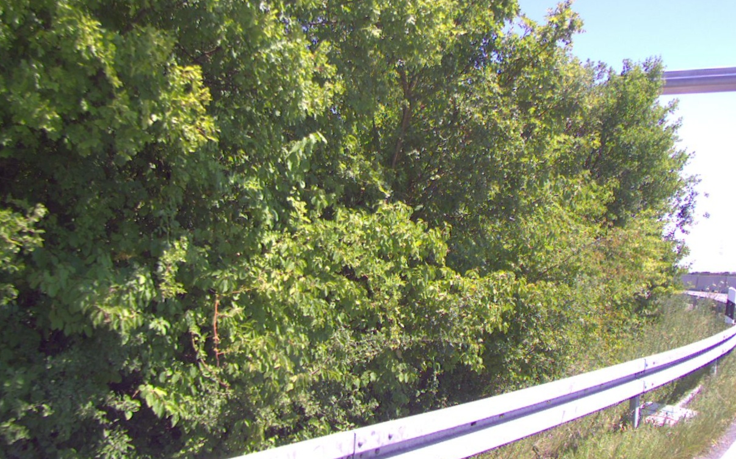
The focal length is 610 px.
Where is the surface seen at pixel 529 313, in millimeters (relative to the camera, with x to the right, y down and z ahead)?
(1645, 849, 6564)

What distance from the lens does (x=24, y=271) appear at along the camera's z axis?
9.88 feet

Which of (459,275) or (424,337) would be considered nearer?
(424,337)

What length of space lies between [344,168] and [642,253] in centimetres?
962

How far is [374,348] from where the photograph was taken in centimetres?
479

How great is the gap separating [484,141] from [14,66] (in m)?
4.68

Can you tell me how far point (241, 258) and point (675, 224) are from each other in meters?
16.1

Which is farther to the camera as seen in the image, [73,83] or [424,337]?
[424,337]

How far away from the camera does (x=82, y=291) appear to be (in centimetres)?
256

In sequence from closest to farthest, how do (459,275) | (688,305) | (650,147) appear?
(459,275), (650,147), (688,305)

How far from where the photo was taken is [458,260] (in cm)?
565

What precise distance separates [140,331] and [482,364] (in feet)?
13.9

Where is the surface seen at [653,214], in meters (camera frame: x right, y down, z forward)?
(6.75, -0.31, 15.79)

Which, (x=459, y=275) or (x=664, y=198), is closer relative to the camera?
(x=459, y=275)

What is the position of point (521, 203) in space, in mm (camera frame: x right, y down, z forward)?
(1444, -225, 6149)

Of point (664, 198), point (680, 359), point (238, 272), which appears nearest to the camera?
point (238, 272)

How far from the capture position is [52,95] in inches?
96.6

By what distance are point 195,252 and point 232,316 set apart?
0.63 m

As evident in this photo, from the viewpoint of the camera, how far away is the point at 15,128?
107 inches

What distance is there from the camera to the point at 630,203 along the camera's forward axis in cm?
1488

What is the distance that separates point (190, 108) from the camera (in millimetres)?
3006

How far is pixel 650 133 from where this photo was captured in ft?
47.4

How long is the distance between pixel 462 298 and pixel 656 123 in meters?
12.4
